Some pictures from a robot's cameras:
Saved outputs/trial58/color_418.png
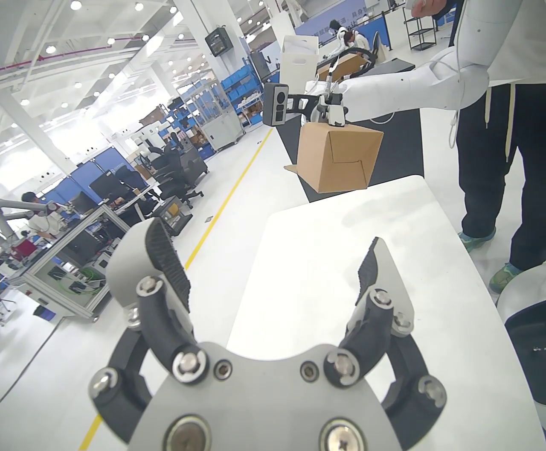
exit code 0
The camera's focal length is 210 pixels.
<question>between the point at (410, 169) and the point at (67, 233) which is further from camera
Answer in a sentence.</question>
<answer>Measured from the camera, the farther of the point at (410, 169) and the point at (67, 233) is the point at (67, 233).</answer>
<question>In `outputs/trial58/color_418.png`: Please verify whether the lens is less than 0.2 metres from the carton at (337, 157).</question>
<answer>No.</answer>
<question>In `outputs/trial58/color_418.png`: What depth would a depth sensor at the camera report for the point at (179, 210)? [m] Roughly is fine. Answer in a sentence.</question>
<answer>The camera sees the point at (179, 210) at a depth of 3.2 metres.</answer>
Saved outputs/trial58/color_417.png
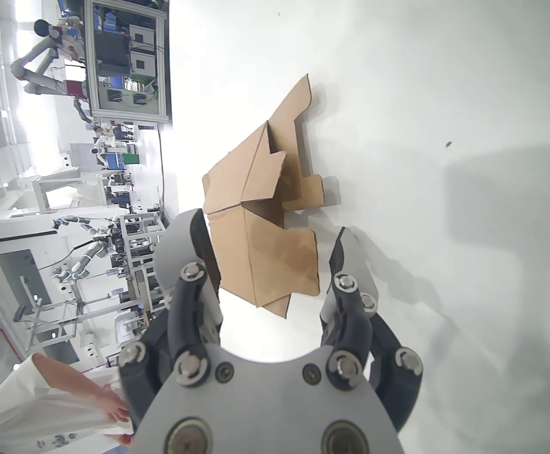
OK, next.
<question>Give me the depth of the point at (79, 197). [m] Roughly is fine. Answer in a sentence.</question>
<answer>The depth of the point at (79, 197) is 6.4 metres.</answer>
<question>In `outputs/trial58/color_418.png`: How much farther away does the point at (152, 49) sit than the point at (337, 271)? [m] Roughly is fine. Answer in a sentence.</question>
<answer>From the viewpoint, the point at (152, 49) is farther than the point at (337, 271) by approximately 5.6 metres.</answer>
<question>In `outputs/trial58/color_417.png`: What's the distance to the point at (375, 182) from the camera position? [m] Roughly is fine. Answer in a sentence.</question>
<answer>Seen from the camera, the point at (375, 182) lies at a depth of 0.1 metres.</answer>
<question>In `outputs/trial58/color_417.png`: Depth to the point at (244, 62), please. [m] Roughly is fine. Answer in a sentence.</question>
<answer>The depth of the point at (244, 62) is 0.2 metres.</answer>
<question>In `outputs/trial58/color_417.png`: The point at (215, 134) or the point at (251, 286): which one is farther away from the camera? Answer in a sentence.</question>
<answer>Out of the point at (215, 134) and the point at (251, 286), the one further from the camera is the point at (215, 134).</answer>
